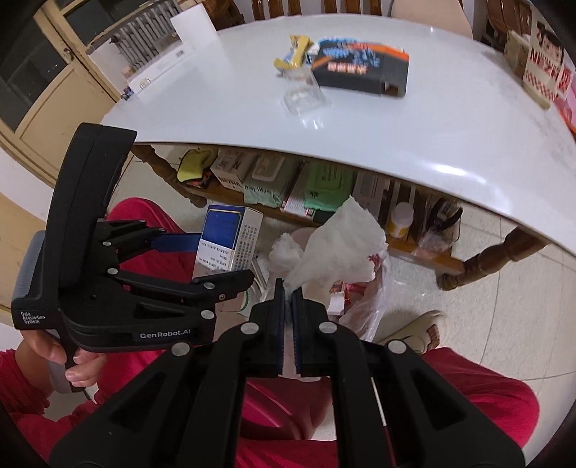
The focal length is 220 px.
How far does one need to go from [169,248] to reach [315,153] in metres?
0.149

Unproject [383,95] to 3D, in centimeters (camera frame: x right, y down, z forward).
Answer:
(9.1, -13.1, 17.0)

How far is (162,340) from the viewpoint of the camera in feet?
0.281

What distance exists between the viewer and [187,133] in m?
0.225

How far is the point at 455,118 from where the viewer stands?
143 mm

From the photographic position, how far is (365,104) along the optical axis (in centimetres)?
17.1

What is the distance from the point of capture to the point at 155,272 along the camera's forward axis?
247mm

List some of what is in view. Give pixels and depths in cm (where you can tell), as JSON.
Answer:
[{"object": "floor", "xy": [414, 294], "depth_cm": 54.0}, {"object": "crumpled white tissue", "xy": [338, 248], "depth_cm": 13.1}, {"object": "wooden table leg", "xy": [486, 259]}, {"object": "yellow wrapper", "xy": [293, 58], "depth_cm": 19.2}, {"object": "clear plastic wrapper", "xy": [302, 93]}]

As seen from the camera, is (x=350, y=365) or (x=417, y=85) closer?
(x=350, y=365)

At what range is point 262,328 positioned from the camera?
8.0 centimetres

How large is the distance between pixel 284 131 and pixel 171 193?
93.0cm

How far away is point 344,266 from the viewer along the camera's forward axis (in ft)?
0.421

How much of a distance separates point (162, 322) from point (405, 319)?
24.35 inches

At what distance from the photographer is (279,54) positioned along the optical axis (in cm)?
25.2

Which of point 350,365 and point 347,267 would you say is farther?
point 347,267

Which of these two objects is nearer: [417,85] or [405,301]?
[417,85]

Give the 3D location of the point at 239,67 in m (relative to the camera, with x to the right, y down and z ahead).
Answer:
(-0.073, -0.249, 0.263)

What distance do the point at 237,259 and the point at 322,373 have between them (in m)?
0.112
